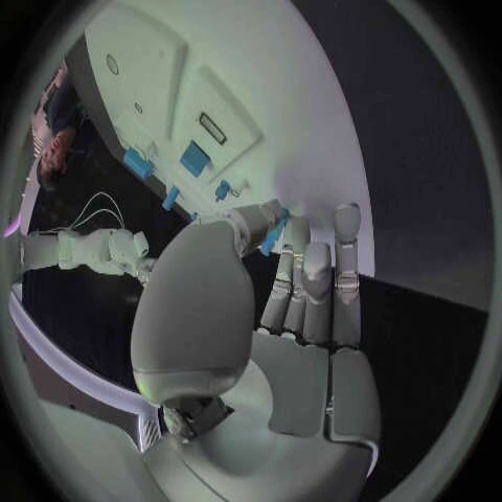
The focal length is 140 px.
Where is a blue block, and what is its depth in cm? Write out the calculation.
Position in the image: (194, 159)
Opposite edges: (186, 167), (202, 151)
Apparent size = sqrt((202 - 186)^2 + (167 - 151)^2) = 23 px
Real size: about 1.8 cm
Distance from the camera = focal length * real size / apparent size = 140 * 1.8 / 23 = 11.0 cm
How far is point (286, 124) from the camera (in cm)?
7.0
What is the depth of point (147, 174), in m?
0.227
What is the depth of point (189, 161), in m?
0.109
